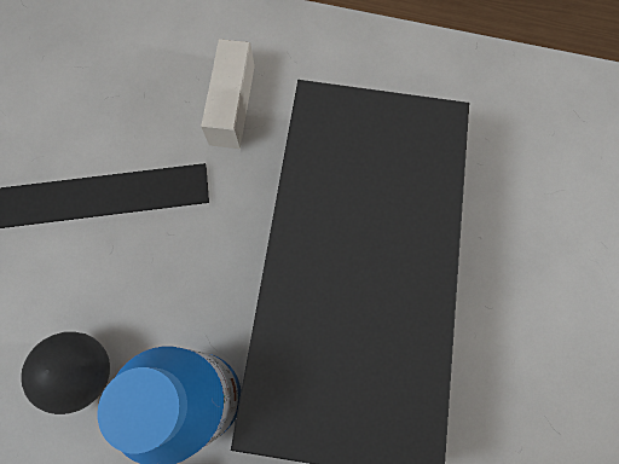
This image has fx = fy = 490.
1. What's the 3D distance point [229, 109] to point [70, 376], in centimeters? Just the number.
17.3
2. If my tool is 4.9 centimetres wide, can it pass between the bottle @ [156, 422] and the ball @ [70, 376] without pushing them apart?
No
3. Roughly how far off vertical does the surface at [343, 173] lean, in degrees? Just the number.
90
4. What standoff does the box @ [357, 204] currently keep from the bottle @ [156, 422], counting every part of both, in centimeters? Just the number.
0.5
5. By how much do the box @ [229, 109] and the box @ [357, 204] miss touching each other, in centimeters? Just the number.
3.5
